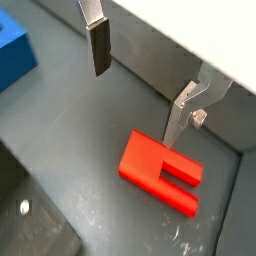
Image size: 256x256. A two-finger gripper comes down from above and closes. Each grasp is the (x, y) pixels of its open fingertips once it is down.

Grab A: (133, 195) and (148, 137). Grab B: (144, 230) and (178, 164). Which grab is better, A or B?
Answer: A

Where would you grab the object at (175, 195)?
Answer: [[149, 207], [166, 144]]

